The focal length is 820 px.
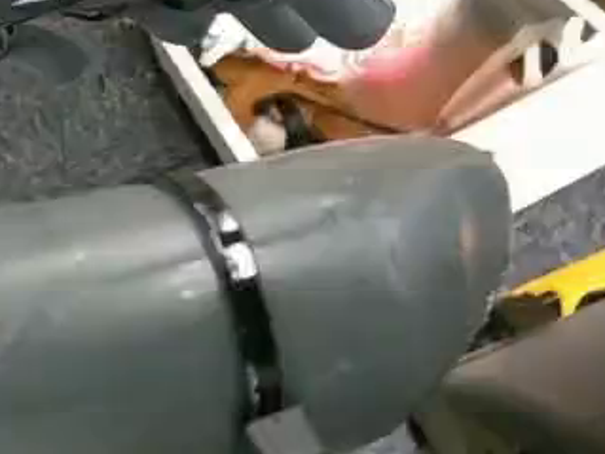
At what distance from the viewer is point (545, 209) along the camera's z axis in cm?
81.1

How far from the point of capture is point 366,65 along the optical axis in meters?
0.850

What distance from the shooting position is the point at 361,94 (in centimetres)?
84.6

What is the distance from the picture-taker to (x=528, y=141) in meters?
0.730

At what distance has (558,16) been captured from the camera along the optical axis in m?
0.789

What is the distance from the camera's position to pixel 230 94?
877 mm

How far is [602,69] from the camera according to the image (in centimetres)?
71.1

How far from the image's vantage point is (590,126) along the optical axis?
0.765m
